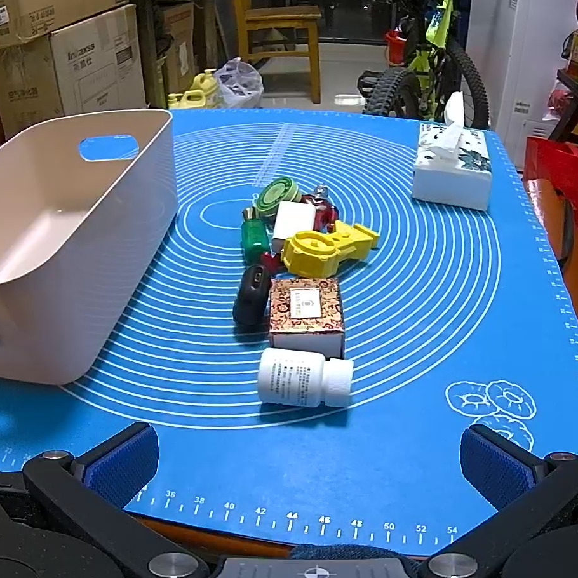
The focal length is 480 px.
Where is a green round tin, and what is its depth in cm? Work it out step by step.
Pixel: (277, 190)
Edge pixels: (256, 208), (295, 184)
Apparent size = sqrt((295 - 256)^2 + (208 - 184)^2) = 46 px
Physical size: about 4.8 cm
Depth = focal length * physical size / apparent size = 480 * 4.8 / 46 = 50.1 cm
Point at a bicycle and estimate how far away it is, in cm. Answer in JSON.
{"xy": [420, 56], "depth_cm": 103.8}
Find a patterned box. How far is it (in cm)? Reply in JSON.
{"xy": [307, 309], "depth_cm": 35.2}
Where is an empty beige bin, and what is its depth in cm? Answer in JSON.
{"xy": [21, 254], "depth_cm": 46.1}
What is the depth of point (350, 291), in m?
0.421
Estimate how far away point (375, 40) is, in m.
2.949
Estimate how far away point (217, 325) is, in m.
0.390
